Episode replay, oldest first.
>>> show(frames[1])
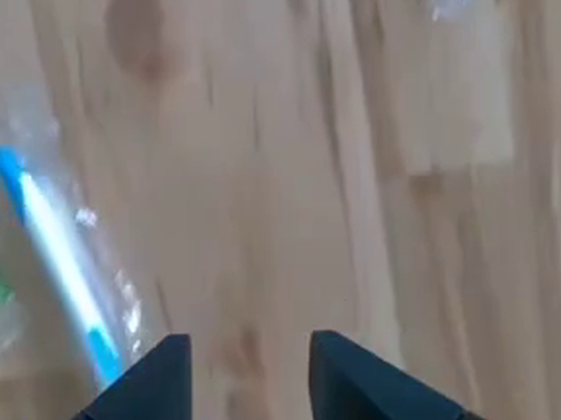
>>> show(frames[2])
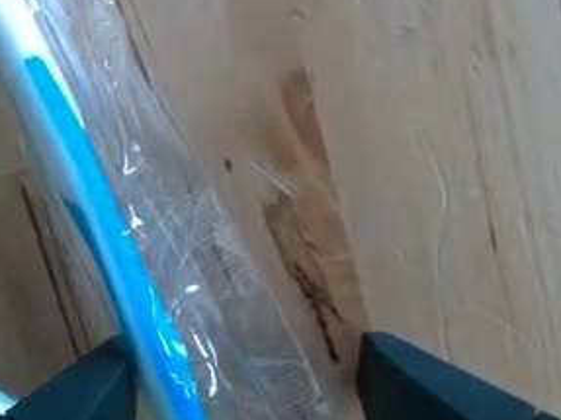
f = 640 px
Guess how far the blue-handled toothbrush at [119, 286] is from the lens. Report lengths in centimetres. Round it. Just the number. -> 9
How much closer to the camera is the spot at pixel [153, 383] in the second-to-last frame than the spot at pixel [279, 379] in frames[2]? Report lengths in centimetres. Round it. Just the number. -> 3
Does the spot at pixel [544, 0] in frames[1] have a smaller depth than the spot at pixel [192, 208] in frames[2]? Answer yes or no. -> no
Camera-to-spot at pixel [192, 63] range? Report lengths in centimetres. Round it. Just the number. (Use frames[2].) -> 11
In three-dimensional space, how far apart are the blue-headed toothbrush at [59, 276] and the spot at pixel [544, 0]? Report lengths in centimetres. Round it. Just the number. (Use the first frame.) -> 17
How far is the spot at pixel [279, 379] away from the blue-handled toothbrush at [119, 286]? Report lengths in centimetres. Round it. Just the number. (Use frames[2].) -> 3
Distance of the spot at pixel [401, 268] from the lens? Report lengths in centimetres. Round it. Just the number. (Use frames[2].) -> 11
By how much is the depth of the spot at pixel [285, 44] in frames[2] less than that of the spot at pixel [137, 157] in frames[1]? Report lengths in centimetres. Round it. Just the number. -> 8
